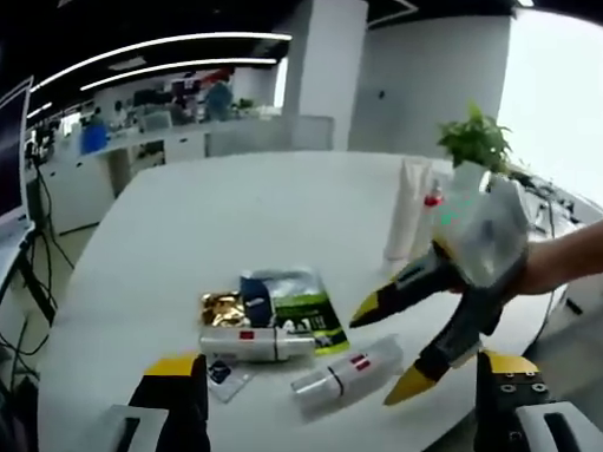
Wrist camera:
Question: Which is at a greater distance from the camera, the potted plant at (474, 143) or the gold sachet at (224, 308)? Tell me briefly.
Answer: Farther: the potted plant

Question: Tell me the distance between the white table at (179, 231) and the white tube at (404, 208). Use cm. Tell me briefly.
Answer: Straight line: 42.0 cm.

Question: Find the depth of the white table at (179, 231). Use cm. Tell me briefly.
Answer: Maybe 47.2 cm.

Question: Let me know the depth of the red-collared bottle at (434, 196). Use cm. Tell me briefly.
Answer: About 33.2 cm from the camera.

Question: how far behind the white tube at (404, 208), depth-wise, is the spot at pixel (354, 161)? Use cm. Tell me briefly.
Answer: About 75.8 cm further away.

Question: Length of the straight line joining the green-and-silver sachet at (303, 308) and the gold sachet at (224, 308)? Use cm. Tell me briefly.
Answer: My estimate is 10.3 cm.

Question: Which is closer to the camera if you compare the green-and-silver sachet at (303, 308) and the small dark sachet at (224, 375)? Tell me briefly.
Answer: The small dark sachet sits closer.

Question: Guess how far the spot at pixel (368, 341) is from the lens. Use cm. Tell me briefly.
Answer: I'd estimate 26.1 cm.

